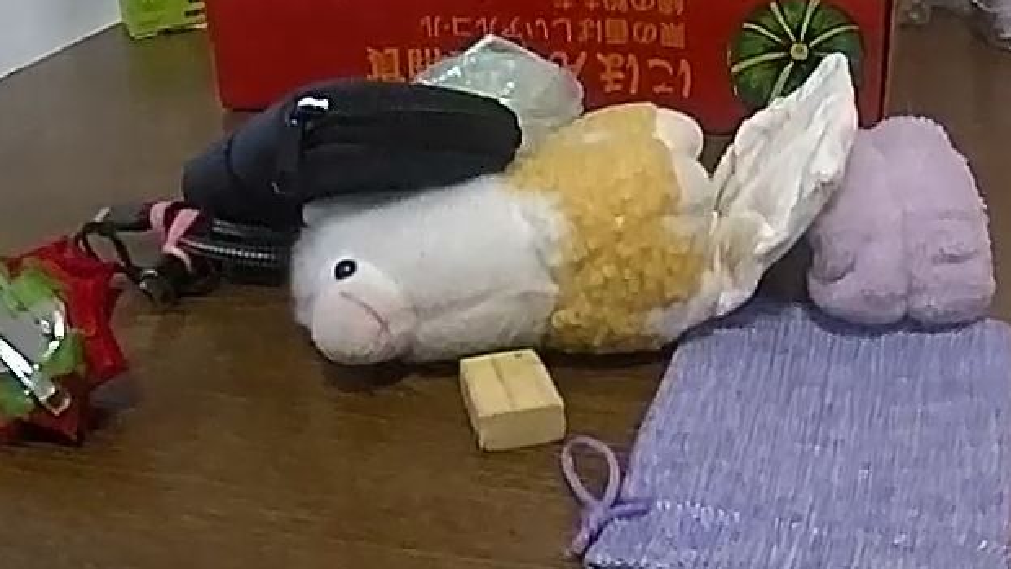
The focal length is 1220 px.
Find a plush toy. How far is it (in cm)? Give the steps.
Position in the image: (600, 240)
Edges: (295, 304), (838, 180)
Apparent span = √((838 - 295)² + (304 - 180)²) = 557 px
True span ≈ 15.4 cm
Distance from the camera = focal length · true span / apparent span = 1220 · 15.4 / 557 = 33.7 cm
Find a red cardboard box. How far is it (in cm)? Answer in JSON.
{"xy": [701, 12], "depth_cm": 48.7}
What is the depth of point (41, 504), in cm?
30.2
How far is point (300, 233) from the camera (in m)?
0.356
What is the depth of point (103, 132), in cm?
60.0
